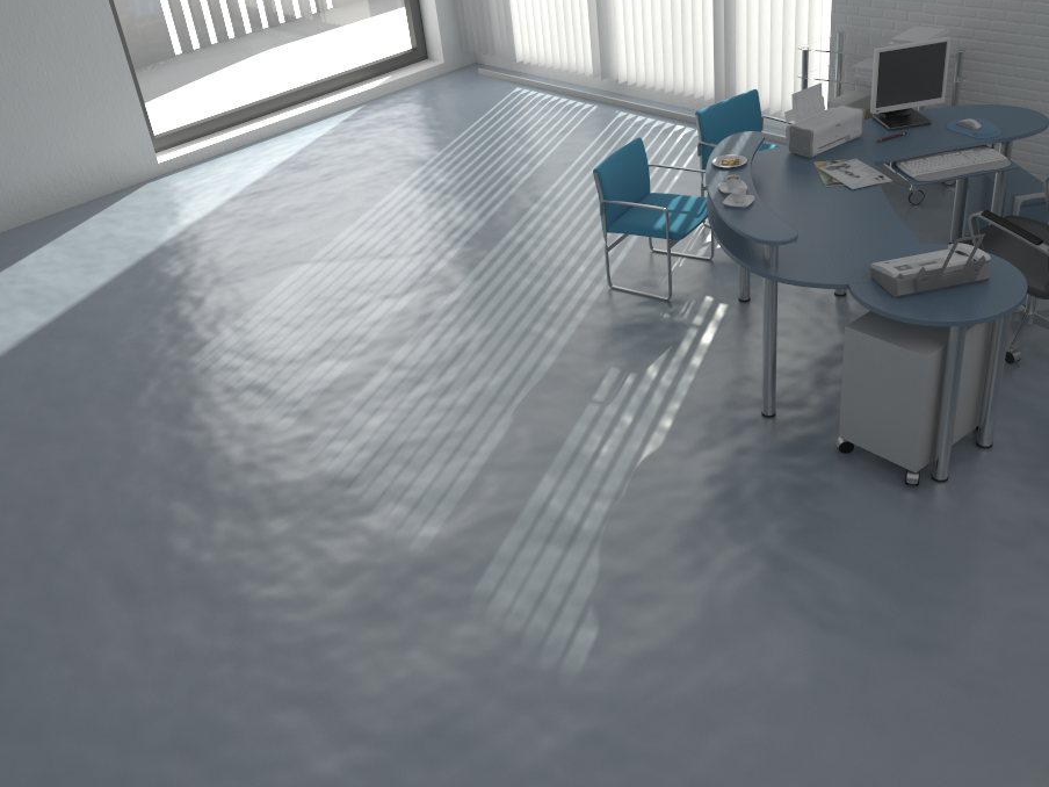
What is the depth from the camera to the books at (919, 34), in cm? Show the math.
Opposite edges: (893, 36), (948, 33)
Physical span across the view ≈ 31.5 cm
Apparent span = sqrt((948 - 893)^2 + (36 - 33)^2) = 55 px
Focal length ≈ 1030 px
Depth = focal length * physical span / apparent span = 1030 * 31.5 / 55 = 589.9 cm
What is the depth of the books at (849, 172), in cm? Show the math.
Opposite edges: (817, 165), (891, 180)
Physical span across the view ≈ 35.2 cm
Apparent span = sqrt((891 - 817)^2 + (180 - 165)^2) = 76 px
Depth = focal length * physical span / apparent span = 1030 * 35.2 / 76 = 477.1 cm
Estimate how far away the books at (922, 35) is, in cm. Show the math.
Opposite edges: (890, 40), (948, 35)
Physical span across the view ≈ 33.3 cm
Apparent span = sqrt((948 - 890)^2 + (40 - 35)^2) = 58 px
Depth = focal length * physical span / apparent span = 1030 * 33.3 / 58 = 591.4 cm
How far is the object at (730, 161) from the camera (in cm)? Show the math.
Opposite edges: (712, 162), (747, 160)
Physical span across the view ≈ 16.6 cm
Apparent span = sqrt((747 - 712)^2 + (162 - 160)^2) = 35 px
Depth = focal length * physical span / apparent span = 1030 * 16.6 / 35 = 488.5 cm
